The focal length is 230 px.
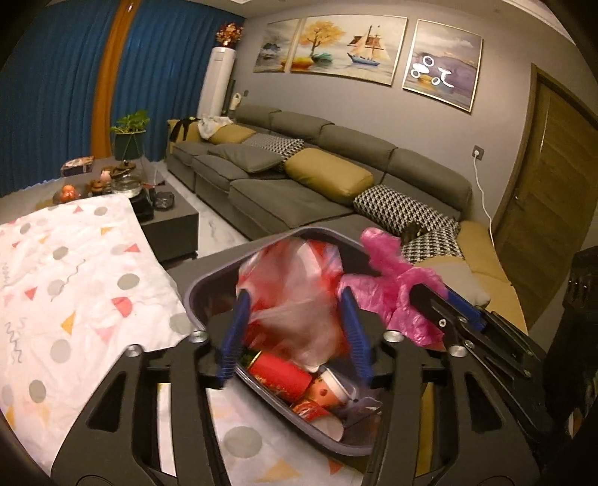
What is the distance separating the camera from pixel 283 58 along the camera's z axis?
199.3cm

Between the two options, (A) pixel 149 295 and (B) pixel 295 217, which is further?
(B) pixel 295 217

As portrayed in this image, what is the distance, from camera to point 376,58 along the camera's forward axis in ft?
4.62

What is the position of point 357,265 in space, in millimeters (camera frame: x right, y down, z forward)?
(83, 37, 300)

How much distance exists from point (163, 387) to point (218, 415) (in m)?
0.05

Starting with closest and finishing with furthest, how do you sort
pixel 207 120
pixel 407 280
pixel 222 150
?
1. pixel 407 280
2. pixel 222 150
3. pixel 207 120

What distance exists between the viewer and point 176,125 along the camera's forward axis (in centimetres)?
201.7

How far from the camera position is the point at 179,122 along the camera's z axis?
2.04 metres

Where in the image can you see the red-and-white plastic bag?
(295, 284)

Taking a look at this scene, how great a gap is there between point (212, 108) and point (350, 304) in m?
3.16

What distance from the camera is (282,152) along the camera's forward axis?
66.99 inches

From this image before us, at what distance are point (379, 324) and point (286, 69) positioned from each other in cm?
271.8

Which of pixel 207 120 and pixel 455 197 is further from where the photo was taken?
pixel 207 120

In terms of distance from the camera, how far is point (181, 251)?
35.75 inches

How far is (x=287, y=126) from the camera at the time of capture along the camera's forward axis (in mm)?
1947

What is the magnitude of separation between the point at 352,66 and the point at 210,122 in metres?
1.58

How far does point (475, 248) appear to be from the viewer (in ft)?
2.75

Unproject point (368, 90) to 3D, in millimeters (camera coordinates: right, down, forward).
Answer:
(614, -1259, 1565)

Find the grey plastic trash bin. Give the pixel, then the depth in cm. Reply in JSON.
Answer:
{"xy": [194, 295], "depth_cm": 19.8}
